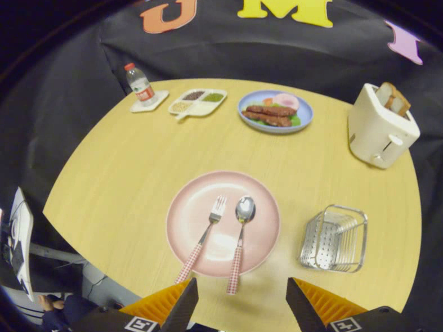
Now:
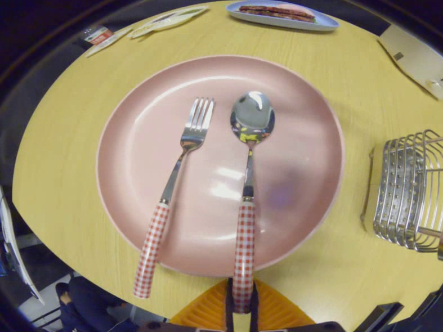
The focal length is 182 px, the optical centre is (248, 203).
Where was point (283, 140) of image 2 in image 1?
[257, 222]
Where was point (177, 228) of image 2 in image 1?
[202, 255]
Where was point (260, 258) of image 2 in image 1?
[239, 271]
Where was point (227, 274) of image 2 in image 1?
[225, 276]
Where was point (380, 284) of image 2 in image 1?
hidden
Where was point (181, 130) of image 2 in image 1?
[209, 212]
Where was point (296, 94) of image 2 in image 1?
[265, 198]
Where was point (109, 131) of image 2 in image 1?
[173, 204]
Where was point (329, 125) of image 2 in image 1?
[277, 214]
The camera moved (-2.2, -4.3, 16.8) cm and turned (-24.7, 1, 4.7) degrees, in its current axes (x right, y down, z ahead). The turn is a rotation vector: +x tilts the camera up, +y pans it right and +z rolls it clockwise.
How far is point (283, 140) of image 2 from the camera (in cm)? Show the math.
Same point in image 1: (257, 222)
Lens distortion: too large to triangulate
Estimated depth ≈ 13.2 cm
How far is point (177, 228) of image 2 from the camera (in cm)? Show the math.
Same point in image 1: (202, 255)
Lens distortion: too large to triangulate
Estimated depth ≈ 13.7 cm
